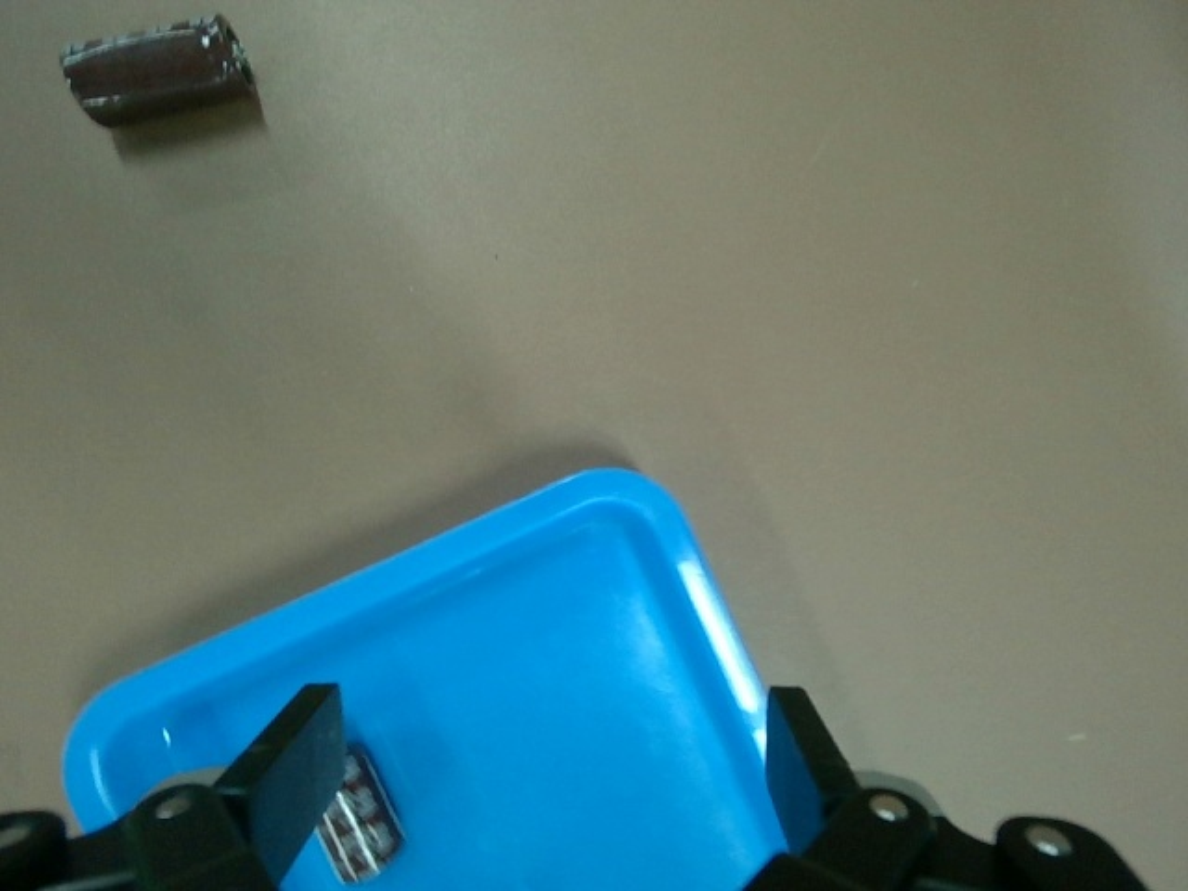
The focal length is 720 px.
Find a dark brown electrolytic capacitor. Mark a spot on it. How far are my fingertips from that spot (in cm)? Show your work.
Where the fingertips would meet: at (554, 725), depth ≈ 16.4 cm
Dark brown electrolytic capacitor: at (130, 78), depth ≈ 27.5 cm
Forward = object depth − fingertip depth = 27.5 − 16.4 = 11.1 cm
Right of the fingertips ≈ -17.0 cm
Down from the fingertips ≈ -20.7 cm
Straight-line distance = √(forward² + right² + down²) = √(11.1² + (-17.0)² + (-20.7)²) = 29.0 cm
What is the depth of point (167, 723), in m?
0.300
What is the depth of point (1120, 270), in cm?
34.8
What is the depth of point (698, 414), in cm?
32.7
